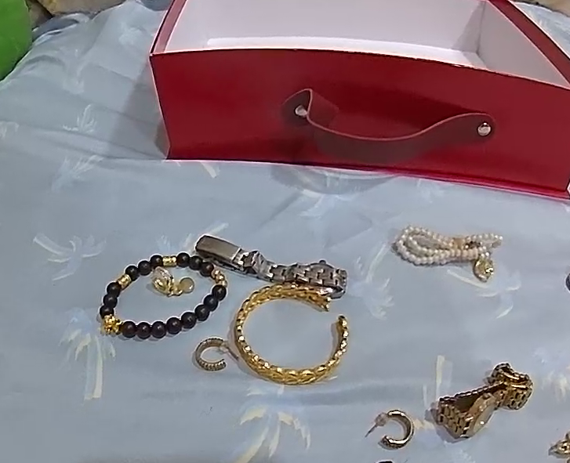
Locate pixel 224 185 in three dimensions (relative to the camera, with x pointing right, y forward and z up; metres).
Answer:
(-0.039, 0.322, 0.031)

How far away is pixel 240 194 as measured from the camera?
1.041 feet

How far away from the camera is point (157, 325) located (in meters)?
0.237

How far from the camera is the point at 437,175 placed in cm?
35.0

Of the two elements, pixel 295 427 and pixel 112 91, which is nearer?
pixel 295 427

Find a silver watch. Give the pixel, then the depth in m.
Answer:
(270, 267), 0.273 m

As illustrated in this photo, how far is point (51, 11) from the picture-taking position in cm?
57.3

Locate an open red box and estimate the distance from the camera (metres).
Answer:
(376, 114), 0.318 metres

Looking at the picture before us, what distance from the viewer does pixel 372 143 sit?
0.957 feet

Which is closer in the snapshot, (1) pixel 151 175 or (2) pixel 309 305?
(2) pixel 309 305

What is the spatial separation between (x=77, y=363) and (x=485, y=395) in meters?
0.205

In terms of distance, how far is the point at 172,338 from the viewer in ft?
0.784

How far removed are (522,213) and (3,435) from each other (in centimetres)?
35.5

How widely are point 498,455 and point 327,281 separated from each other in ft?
0.421

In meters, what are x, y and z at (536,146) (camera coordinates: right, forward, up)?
(0.192, 0.326, 0.071)

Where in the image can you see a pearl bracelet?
[447, 247]

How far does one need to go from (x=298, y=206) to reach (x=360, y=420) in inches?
5.73

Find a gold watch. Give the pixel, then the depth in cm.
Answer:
(486, 400), 20.1 cm

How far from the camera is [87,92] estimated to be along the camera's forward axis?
17.30 inches

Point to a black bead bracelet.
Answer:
(165, 306)

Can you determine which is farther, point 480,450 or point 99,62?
point 99,62

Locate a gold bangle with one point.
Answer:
(290, 334)

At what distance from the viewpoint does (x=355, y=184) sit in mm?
319
